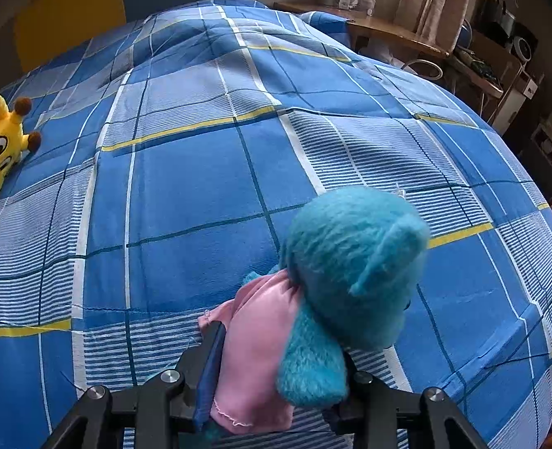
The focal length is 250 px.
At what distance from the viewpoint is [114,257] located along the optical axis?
0.13 meters

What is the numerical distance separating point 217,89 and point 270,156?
0.12 meters

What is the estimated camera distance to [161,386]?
0.06 m

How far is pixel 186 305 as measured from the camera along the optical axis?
123 millimetres

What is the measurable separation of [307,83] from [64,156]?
27.6 centimetres

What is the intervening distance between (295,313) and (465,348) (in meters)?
0.12

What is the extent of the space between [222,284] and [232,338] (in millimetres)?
45

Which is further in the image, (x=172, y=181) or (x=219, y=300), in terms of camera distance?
(x=172, y=181)

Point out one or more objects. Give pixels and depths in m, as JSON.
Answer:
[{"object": "bedspread", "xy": [189, 180], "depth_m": 0.171}, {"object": "pink dress", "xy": [259, 348], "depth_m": 0.082}]

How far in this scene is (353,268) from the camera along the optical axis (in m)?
0.07

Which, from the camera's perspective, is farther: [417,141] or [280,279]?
[417,141]

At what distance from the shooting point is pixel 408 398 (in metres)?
0.06

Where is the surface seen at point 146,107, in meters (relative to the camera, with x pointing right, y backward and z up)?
(-0.135, -0.226, 0.130)

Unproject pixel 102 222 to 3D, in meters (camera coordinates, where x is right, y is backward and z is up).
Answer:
(-0.121, -0.147, 0.006)

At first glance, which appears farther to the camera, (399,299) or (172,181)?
(172,181)

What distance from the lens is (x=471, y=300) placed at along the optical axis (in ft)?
0.43

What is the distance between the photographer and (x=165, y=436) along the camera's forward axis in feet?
0.14

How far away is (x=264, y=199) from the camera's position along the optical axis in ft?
0.54
